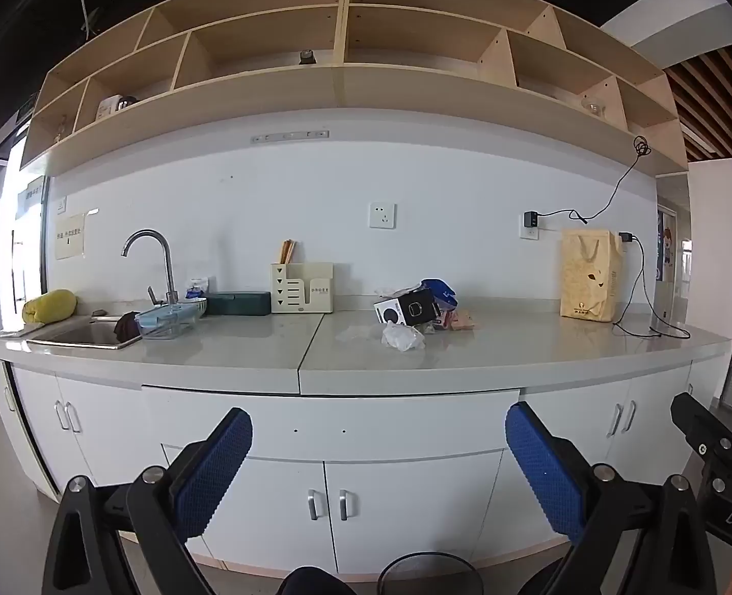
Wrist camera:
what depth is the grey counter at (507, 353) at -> around 61.7 cm
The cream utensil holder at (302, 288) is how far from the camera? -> around 101.7 cm
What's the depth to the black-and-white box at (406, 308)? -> around 74.2 cm
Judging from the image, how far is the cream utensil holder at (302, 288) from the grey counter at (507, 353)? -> around 66.6 cm
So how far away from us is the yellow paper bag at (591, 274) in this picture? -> around 93.2 cm
